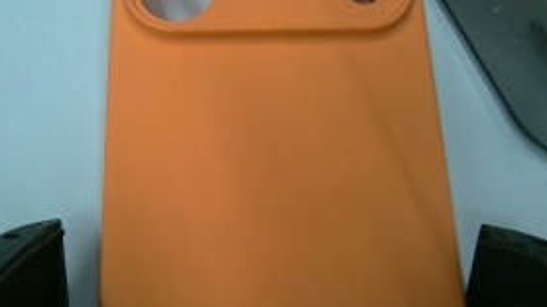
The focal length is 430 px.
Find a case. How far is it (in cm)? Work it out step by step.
Pixel: (268, 166)
Edge pixels: (105, 204), (451, 204)
Apparent size = 451 - 105 = 346 px
Physical size: about 7.3 cm
Depth = focal length * physical size / apparent size = 430 * 7.3 / 346 = 9.1 cm
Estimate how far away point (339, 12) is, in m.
0.10
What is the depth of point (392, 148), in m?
0.09
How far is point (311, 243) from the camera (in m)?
0.09
